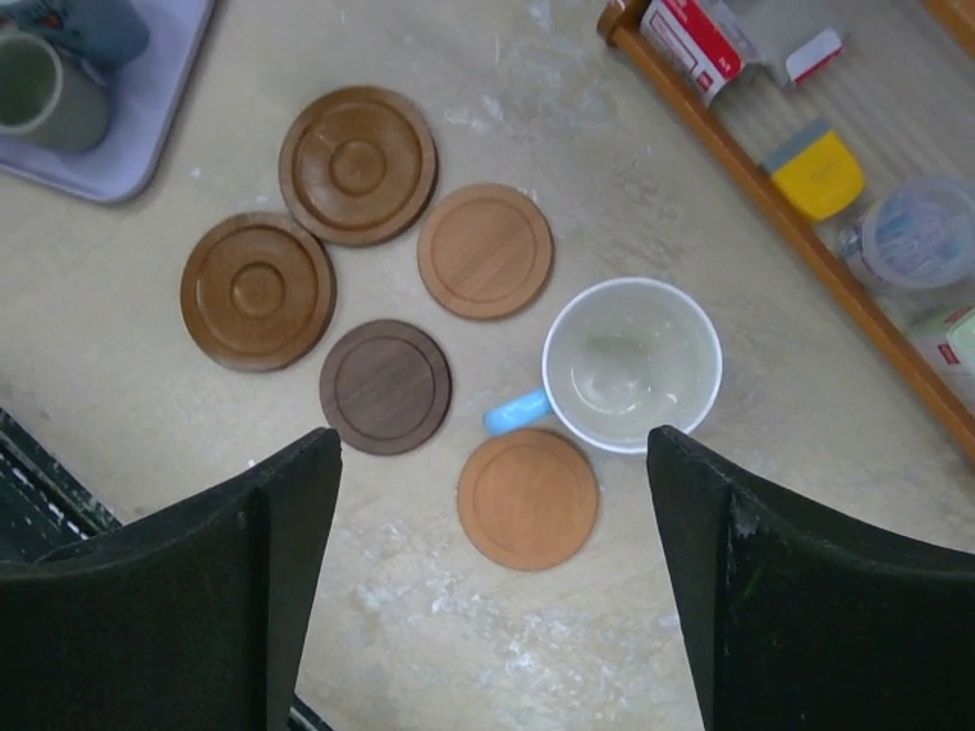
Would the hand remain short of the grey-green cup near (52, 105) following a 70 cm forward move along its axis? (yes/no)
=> no
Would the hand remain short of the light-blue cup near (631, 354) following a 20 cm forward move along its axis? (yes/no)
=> no
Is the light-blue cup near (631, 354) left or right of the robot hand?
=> right
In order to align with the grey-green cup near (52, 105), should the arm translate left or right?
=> left
